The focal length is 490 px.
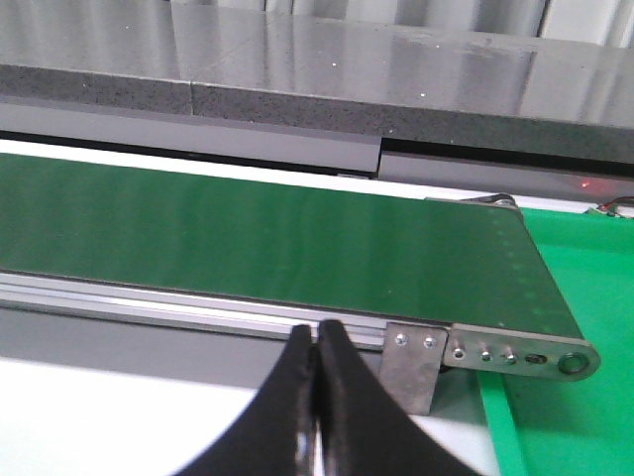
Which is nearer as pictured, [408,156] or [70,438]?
[70,438]

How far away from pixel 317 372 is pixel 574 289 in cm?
40.3

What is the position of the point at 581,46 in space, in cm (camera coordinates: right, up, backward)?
(52.7, 35.5, -97.1)

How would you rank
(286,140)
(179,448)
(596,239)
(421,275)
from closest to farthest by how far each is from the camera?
(179,448) → (421,275) → (596,239) → (286,140)

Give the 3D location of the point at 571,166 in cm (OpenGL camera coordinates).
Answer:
(29.7, 7.0, -56.8)

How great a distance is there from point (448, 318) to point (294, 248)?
0.108 meters

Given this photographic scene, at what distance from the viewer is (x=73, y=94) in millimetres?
563

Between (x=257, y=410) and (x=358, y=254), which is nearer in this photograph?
(x=257, y=410)

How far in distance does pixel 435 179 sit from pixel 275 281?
352 mm

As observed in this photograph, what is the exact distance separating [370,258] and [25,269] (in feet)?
0.682

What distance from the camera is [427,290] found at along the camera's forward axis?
296mm

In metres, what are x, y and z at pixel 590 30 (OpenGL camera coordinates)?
(0.576, 0.408, -1.022)

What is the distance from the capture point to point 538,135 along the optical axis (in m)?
0.531

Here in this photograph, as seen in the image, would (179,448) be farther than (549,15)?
No

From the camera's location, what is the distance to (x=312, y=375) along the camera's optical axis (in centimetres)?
8.8

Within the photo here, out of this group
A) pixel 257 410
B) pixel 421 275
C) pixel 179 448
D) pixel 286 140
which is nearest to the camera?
pixel 257 410

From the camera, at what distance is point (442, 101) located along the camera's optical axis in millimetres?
553

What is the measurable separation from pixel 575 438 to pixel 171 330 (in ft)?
0.878

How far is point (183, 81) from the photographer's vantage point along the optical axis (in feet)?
1.784

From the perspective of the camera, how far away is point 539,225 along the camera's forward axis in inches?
18.66

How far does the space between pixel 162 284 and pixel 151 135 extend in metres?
0.358

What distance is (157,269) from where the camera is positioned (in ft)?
0.966

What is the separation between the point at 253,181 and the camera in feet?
1.319
